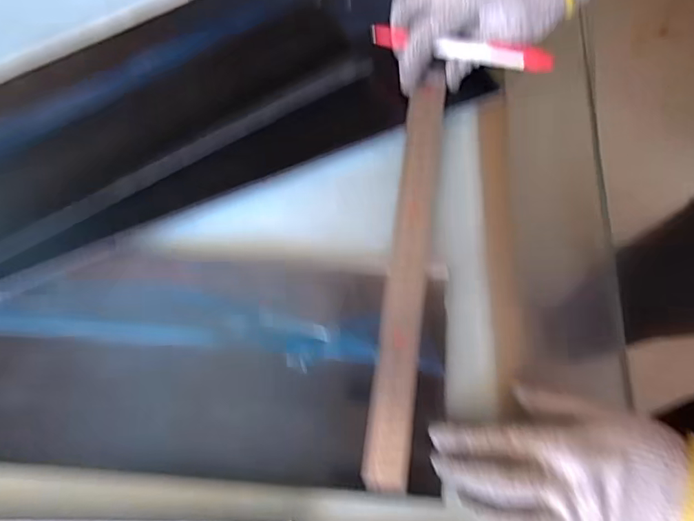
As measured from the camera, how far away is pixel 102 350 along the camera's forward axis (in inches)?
14.81

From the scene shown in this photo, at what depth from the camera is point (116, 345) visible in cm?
37.6

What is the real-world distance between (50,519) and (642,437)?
1.273 ft

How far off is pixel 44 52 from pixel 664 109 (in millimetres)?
1800

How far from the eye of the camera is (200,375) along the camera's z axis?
36.7 cm

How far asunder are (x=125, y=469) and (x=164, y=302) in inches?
4.61

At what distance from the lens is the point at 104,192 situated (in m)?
0.391

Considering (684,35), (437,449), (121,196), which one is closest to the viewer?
(437,449)

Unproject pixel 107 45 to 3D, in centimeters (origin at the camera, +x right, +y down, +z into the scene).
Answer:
(-20.8, -18.6, 44.3)

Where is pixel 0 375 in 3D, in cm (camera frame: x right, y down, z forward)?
(-25.4, 8.4, 37.5)

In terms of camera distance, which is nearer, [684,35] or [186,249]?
[186,249]

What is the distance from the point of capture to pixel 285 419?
35.6 centimetres

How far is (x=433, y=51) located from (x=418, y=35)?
0.017m

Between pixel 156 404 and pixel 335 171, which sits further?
pixel 335 171

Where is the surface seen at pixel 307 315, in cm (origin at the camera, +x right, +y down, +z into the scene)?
(-2.9, 4.1, 38.0)

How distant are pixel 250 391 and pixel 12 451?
173 mm

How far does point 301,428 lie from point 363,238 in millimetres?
146

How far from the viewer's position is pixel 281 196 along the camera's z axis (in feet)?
1.308

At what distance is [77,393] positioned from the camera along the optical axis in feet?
1.212

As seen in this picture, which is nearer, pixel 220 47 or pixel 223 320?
pixel 223 320

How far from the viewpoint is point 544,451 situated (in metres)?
0.322

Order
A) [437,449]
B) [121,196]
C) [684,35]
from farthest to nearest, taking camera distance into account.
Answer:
[684,35] > [121,196] > [437,449]

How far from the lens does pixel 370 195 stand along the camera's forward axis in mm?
403
